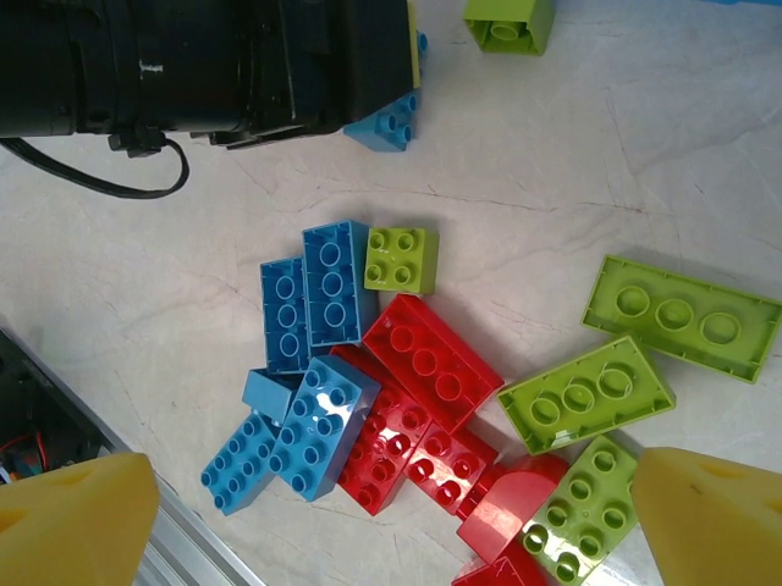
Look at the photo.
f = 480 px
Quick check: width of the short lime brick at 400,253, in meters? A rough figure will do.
around 0.04 m
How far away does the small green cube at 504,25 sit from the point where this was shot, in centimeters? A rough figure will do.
around 21 cm
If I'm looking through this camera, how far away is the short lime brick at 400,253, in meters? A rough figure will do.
around 0.24 m
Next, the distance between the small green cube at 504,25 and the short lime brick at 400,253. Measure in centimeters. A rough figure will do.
around 11 cm
